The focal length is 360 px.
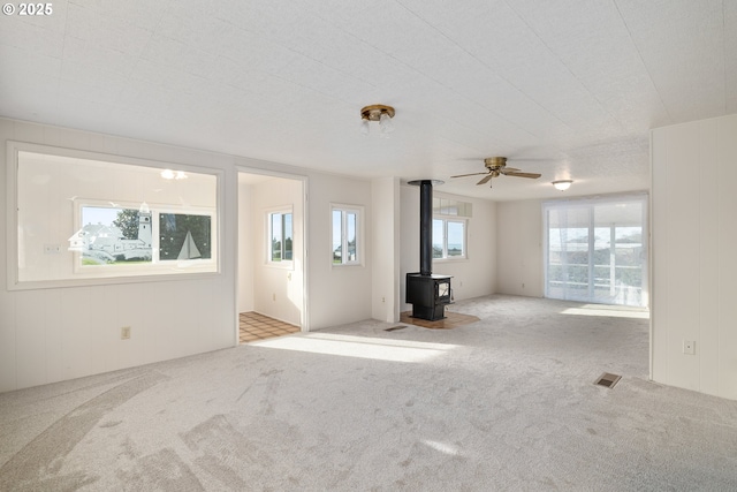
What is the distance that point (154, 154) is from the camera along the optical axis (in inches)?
154

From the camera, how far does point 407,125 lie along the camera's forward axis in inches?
129

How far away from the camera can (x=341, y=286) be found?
5.74 metres

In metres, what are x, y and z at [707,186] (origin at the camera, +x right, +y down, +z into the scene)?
(2.91, -0.51, 3.11)

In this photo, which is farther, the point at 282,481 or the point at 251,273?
the point at 251,273

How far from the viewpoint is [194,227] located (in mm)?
4316

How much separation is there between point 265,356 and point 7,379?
2175mm

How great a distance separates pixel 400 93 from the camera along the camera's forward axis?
101 inches

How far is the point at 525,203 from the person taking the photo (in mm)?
8906

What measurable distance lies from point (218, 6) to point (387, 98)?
51.3 inches

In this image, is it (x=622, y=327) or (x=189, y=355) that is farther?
(x=622, y=327)

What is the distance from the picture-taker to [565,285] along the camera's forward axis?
8.26 meters

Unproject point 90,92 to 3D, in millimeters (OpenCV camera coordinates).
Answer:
(-1979, -1090, 2584)

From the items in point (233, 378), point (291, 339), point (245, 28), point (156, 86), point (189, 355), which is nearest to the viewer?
point (245, 28)

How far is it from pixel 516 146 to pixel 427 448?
3175 mm

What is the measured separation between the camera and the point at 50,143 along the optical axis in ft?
10.9

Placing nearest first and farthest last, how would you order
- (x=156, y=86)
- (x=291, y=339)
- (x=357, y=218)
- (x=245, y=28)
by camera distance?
(x=245, y=28) → (x=156, y=86) → (x=291, y=339) → (x=357, y=218)

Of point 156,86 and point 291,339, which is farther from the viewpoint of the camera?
point 291,339

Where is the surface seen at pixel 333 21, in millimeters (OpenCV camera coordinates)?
(-168, -1074, 1736)

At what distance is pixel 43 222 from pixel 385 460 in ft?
11.9

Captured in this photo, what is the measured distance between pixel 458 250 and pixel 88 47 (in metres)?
7.41

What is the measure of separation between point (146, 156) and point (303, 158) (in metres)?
1.69

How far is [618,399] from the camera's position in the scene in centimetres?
296
